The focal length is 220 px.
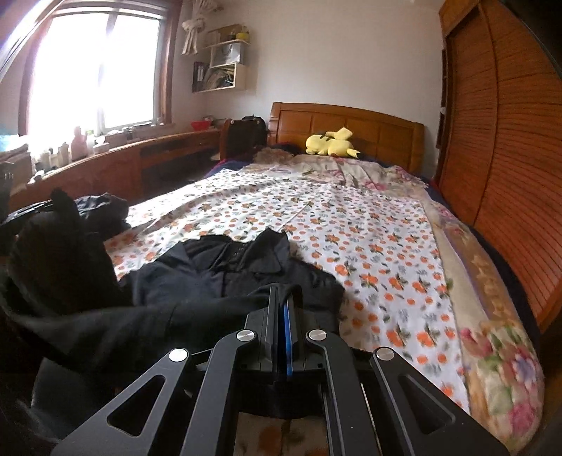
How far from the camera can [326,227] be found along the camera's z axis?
27.89 inches

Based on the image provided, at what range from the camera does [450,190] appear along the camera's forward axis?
1.111 m

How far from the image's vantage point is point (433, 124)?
1449mm

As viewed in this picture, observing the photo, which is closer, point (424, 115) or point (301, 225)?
point (301, 225)

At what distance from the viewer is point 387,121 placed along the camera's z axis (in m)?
1.581

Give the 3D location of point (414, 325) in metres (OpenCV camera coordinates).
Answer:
(0.268, 0.176, 0.350)

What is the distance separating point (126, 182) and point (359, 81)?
2.120 m

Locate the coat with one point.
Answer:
(224, 270)

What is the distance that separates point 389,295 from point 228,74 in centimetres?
238.8

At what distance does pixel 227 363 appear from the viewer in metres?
0.061

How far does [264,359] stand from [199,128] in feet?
7.958

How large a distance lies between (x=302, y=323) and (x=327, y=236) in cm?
59.2

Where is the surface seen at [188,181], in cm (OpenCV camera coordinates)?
(-69.8, -42.8, 147.6)

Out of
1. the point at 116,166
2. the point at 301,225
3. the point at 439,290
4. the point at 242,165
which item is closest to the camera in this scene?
the point at 439,290

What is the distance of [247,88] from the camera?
1.918 metres

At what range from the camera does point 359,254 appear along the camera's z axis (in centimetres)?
58.0

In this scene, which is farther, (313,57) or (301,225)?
(313,57)

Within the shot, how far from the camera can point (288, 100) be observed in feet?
6.094
